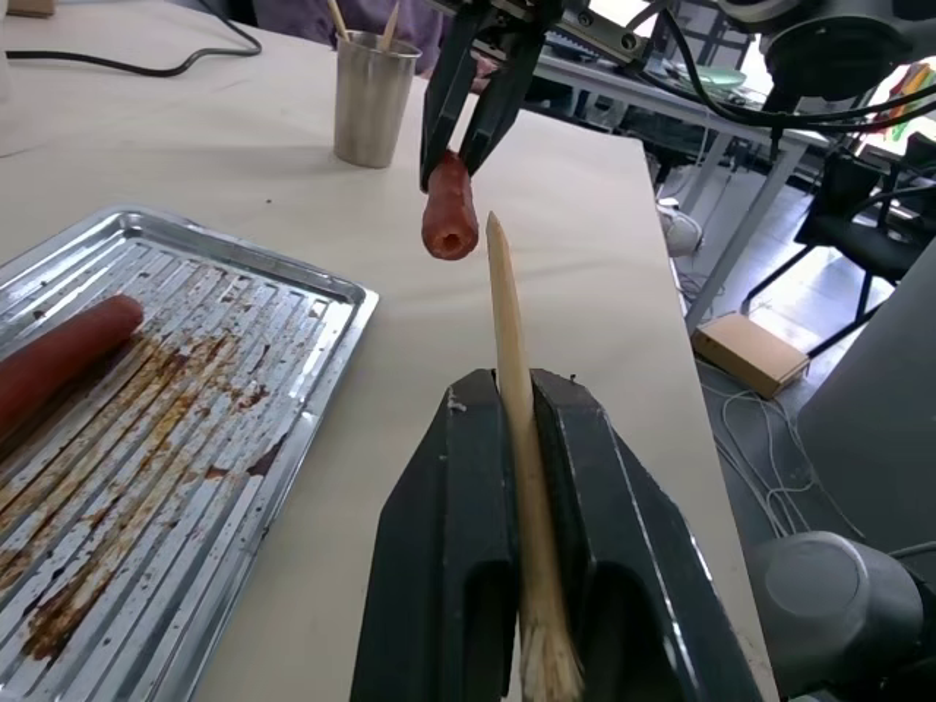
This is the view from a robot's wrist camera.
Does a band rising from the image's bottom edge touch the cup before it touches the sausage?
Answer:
no
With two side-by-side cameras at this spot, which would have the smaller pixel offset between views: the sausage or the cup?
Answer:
the cup
